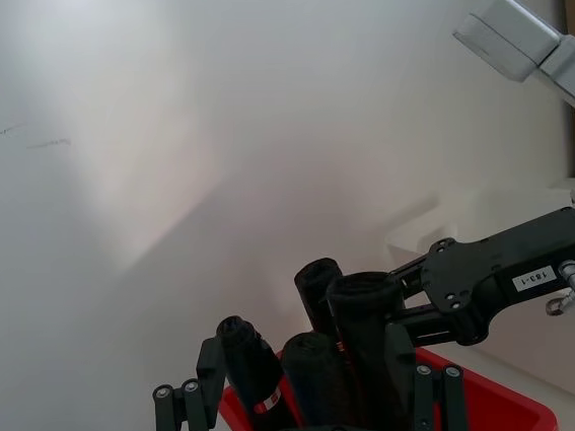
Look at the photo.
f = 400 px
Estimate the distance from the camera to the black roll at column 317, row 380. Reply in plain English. It's 251 mm away.
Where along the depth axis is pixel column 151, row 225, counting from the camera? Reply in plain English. About 446 mm from the camera.
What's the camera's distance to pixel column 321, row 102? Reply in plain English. Around 528 mm.
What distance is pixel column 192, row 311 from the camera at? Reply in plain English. I'd estimate 478 mm.
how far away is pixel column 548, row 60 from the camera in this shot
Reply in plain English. About 207 mm.
